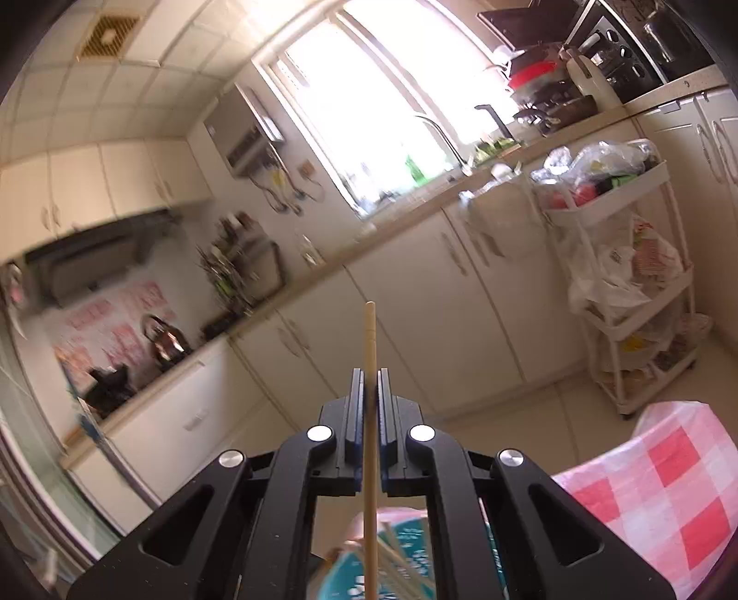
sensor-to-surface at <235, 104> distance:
117.9 cm
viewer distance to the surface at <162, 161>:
132.0 cm
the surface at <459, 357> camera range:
93.3 cm
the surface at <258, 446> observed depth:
114.7 cm
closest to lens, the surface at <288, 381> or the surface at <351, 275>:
the surface at <351, 275>
